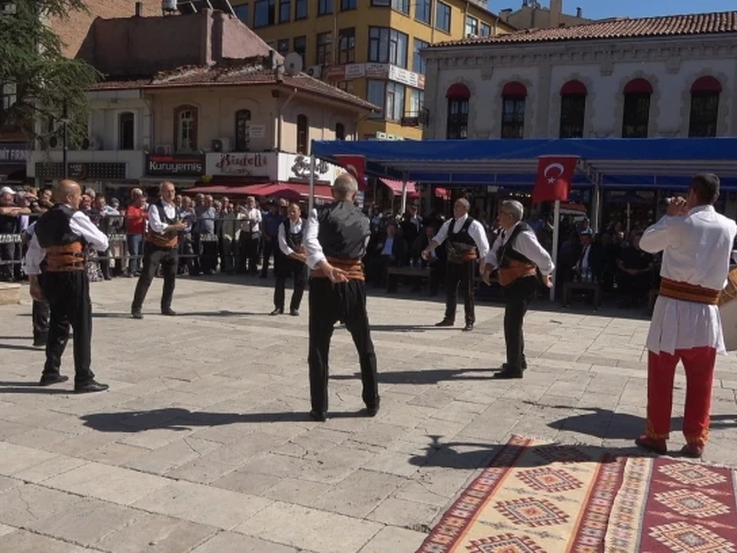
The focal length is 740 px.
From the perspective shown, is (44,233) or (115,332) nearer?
(44,233)

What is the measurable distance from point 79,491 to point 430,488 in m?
1.93

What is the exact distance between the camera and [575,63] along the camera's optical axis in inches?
1060

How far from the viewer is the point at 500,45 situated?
27.9 meters

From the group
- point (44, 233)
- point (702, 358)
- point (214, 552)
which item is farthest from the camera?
point (44, 233)

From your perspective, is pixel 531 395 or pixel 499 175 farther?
pixel 499 175

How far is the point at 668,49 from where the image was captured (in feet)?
83.4

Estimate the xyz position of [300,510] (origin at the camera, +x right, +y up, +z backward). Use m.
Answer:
(-0.36, -1.22, -3.87)

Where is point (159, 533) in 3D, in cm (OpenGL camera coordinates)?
(-101, -124, -358)

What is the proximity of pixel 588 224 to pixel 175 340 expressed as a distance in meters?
13.5

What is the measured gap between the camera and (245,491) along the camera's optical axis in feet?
13.5

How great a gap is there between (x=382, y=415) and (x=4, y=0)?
824 inches

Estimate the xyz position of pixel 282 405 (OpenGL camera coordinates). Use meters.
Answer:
(-0.68, -1.02, -5.84)

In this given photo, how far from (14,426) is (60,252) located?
1531 mm

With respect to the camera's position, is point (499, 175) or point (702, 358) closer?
point (702, 358)

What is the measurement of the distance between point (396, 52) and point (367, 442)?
125 feet

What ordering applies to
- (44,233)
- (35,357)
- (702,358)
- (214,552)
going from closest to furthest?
(214,552) → (702,358) → (44,233) → (35,357)

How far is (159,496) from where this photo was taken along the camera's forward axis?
13.2 ft

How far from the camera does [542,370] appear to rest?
24.6ft

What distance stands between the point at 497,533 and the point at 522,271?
3739 mm

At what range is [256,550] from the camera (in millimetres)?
3420

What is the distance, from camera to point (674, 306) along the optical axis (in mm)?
4793

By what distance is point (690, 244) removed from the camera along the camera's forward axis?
4.67 meters
